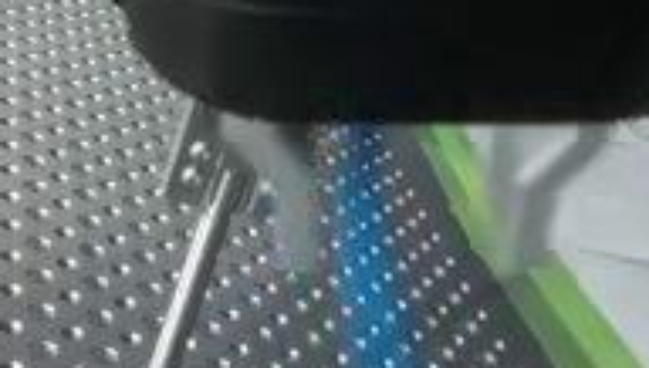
Distance between the post at (170, 349) and pixel (218, 346) please
[centimeters] Use a full sentence.
The post at (170, 349) and pixel (218, 346) are 10.1 centimeters apart.
Give me the depth of the post at (170, 349). [centimeters] Use a full sentence.
Looking through the camera, the post at (170, 349) is about 26.8 centimeters away.
Distance of pixel (187, 227) relative to pixel (630, 298) (centimeters)? Use a full sentence.
The vector from pixel (630, 298) to pixel (187, 227) has a length of 23.3 centimeters.
Estimate the camera's range to pixel (218, 346). [centimeters] Use a full sentence.
Measured from the camera, pixel (218, 346) is 36.8 centimeters away.
If you measured from the camera, would pixel (478, 248) or pixel (116, 346) be closer? Use a full sentence.
Of the two, pixel (478, 248) and pixel (116, 346), the one nearest the camera is pixel (116, 346).
i need the depth for pixel (69, 62)
[centimeters] Use a full sentence.
The camera is separated from pixel (69, 62) by 52.8 centimeters.
At what distance from the camera does pixel (630, 298) appear (centimeters)? Use a full sentence.
The distance from the camera to pixel (630, 298) is 51.8 centimeters.
How much distance separates the camera from pixel (299, 285) (centimeters)? Use a full sentence.
The z-distance from the camera to pixel (299, 285) is 42.2 centimeters.
